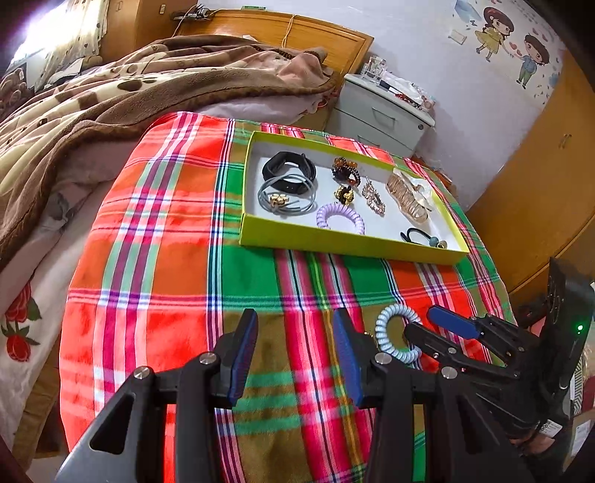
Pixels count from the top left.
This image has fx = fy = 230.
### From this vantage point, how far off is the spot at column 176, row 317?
13.1 cm

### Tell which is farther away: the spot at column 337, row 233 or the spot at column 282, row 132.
the spot at column 282, row 132

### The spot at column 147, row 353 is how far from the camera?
11.2 cm

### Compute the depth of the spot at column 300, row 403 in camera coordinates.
12.6 cm

